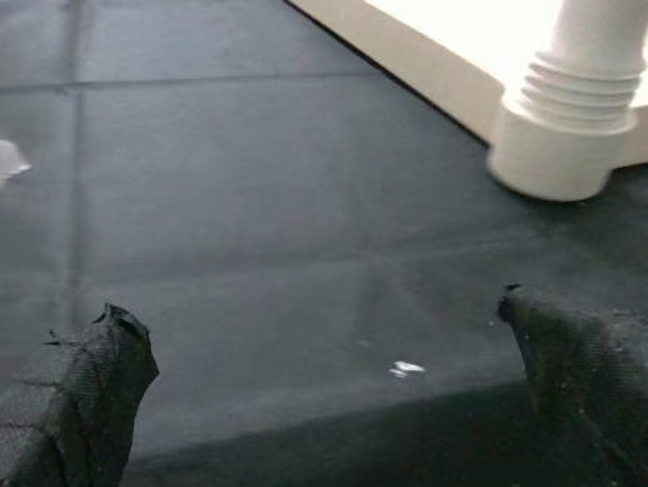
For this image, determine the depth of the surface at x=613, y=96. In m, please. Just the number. 0.241
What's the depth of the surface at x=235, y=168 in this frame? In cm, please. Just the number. 28.9
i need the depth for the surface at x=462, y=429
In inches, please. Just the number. 7.3
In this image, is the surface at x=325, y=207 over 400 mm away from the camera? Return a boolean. False
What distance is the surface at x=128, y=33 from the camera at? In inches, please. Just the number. 17.7
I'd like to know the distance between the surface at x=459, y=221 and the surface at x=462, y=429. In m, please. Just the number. 0.109
